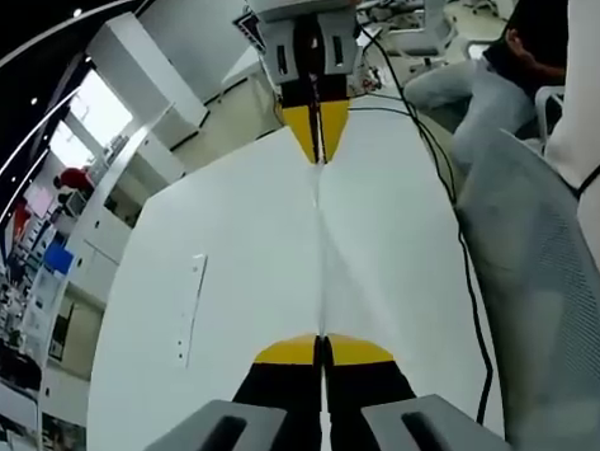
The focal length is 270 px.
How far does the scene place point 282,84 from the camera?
0.638 ft

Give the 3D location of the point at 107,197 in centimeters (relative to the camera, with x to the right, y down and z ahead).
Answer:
(-189.1, -23.5, 212.8)

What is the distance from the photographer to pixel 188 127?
12.234ft

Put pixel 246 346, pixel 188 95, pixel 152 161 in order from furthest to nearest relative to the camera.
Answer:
pixel 188 95 > pixel 152 161 > pixel 246 346

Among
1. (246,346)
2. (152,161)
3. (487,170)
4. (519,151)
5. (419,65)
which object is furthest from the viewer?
(152,161)

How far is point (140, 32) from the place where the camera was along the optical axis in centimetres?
286.9

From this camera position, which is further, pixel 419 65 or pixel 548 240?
pixel 419 65

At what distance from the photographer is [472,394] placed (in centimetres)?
24.1

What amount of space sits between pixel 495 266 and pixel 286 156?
599 millimetres

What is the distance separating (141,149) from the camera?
261.7 cm

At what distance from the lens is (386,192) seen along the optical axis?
0.499 metres

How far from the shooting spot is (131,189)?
292.5 centimetres

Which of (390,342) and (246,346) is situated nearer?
(390,342)

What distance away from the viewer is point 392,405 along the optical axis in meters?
0.058

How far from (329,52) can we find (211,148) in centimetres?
326.6

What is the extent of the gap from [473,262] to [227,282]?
48.7cm

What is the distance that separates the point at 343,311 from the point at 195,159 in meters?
3.258

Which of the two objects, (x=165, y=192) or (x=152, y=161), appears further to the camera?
(x=152, y=161)

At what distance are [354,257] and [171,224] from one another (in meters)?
0.697

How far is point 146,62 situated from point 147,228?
357.5cm

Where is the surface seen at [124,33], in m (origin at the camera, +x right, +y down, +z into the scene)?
(-2.718, -2.769, 2.608)

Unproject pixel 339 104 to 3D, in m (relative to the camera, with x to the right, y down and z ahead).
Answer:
(0.029, -0.091, 0.189)

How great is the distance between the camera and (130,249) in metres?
0.980
